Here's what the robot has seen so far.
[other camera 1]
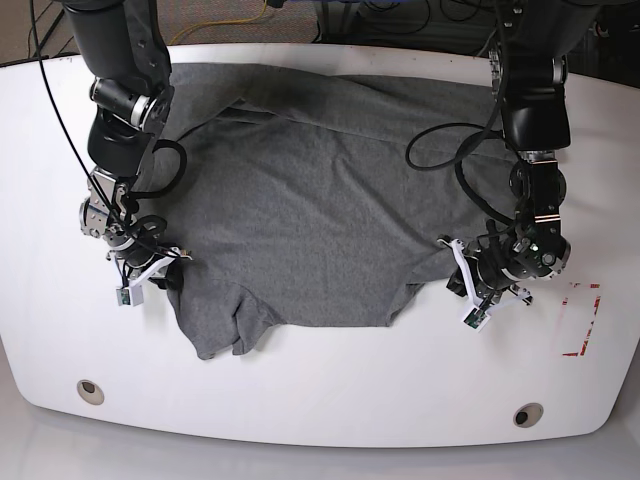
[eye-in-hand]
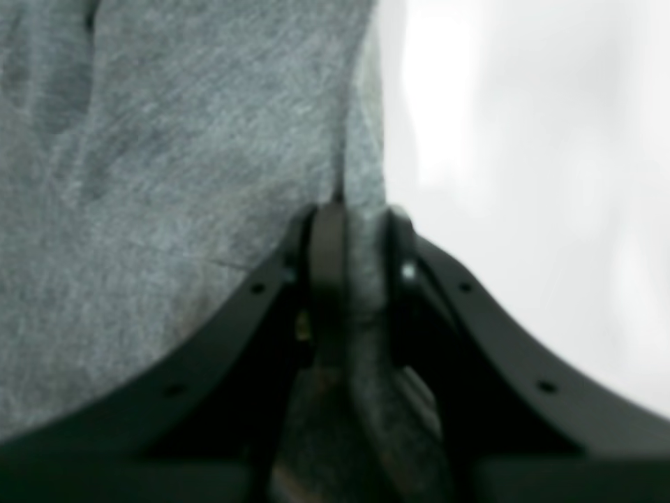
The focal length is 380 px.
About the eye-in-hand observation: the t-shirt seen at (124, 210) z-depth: 14 centimetres
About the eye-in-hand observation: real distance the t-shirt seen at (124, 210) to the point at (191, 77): 5 centimetres
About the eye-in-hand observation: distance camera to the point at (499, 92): 15 centimetres
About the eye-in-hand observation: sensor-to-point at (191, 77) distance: 14 centimetres
